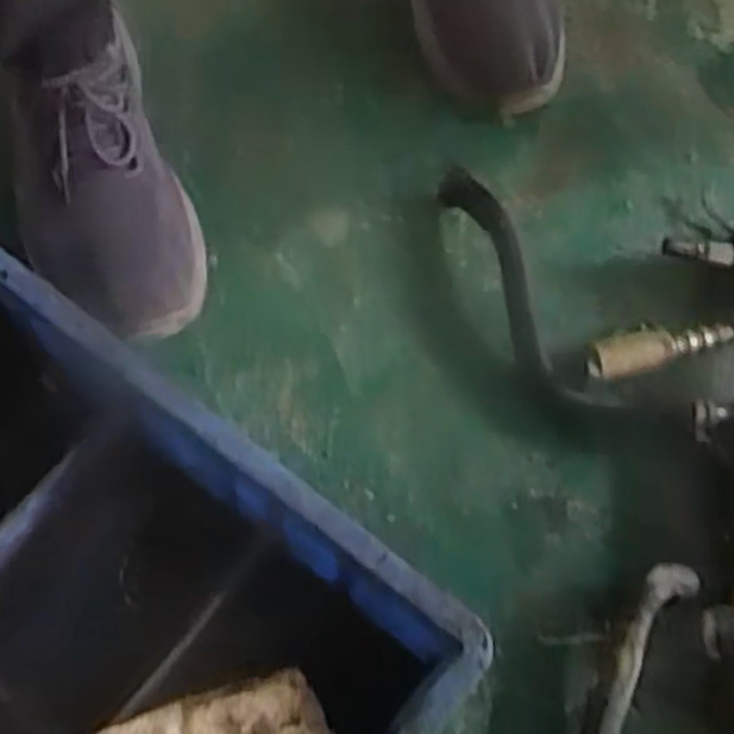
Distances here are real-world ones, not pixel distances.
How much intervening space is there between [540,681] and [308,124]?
394mm

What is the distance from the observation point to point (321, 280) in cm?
58.5

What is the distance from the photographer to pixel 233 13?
2.264ft

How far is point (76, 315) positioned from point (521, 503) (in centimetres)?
26.8

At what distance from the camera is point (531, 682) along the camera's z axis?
0.49 meters

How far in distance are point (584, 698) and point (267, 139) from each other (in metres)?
0.41

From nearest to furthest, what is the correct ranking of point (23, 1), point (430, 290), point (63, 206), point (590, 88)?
point (23, 1) → point (63, 206) → point (430, 290) → point (590, 88)

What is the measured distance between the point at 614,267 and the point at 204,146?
28.4 cm

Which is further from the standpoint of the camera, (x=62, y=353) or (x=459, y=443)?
(x=459, y=443)

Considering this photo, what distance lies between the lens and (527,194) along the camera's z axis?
62.8cm

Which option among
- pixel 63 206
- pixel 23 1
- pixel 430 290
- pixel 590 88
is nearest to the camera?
pixel 23 1

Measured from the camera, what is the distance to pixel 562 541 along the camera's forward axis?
52.6cm

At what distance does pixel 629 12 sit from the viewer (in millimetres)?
688

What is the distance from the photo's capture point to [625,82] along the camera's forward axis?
67.8cm

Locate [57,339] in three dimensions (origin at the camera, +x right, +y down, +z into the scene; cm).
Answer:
(-16.6, -1.5, 49.1)

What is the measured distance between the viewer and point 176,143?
611 mm

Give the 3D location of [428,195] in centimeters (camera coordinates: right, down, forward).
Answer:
(4.0, -11.3, 61.7)

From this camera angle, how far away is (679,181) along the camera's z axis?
0.64 meters

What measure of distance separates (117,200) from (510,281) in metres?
0.24

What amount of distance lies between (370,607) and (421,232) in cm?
25.7

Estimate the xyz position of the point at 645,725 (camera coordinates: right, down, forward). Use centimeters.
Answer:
(14.7, 18.9, 49.3)

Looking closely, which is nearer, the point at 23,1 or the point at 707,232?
the point at 23,1

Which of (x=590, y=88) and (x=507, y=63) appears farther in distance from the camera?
(x=590, y=88)
